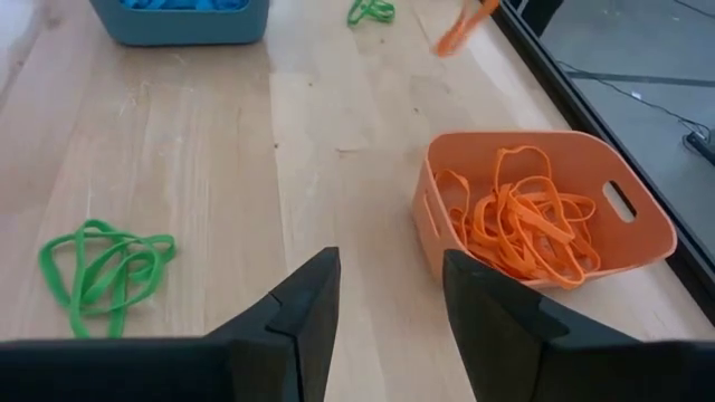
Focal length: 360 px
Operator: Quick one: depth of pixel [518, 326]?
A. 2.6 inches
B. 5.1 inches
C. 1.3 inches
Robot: A.
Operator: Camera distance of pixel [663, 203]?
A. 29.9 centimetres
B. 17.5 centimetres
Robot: A.
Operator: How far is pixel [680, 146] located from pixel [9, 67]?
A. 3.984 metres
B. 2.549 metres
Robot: B.
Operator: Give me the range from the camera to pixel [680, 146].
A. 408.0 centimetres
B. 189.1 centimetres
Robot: B.
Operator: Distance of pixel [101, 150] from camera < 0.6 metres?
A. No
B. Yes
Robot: B.
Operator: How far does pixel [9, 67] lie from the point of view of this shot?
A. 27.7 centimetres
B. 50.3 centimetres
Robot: A.
